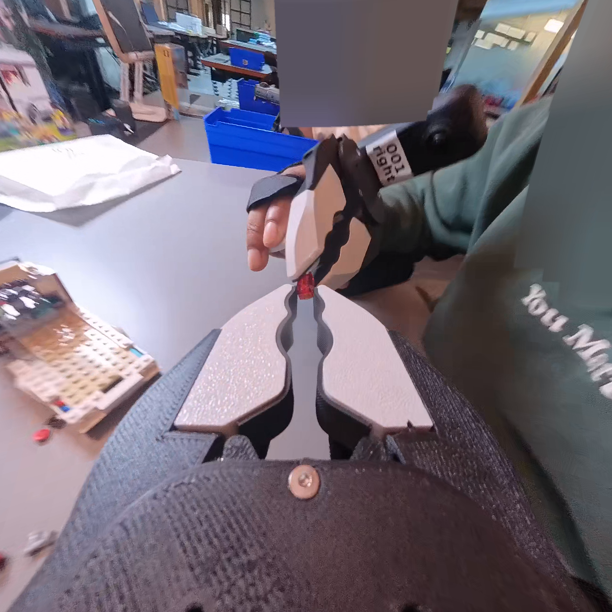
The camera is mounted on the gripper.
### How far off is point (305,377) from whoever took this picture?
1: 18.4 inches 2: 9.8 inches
2

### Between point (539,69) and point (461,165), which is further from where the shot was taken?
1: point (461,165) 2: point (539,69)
2

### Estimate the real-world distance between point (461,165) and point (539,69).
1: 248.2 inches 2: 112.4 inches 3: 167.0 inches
1

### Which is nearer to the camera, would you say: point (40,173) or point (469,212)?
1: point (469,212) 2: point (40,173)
1

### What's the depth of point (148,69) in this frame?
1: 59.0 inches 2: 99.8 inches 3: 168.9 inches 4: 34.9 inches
3

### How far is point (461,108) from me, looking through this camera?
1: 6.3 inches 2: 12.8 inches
1

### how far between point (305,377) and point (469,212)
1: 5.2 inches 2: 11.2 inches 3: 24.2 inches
2

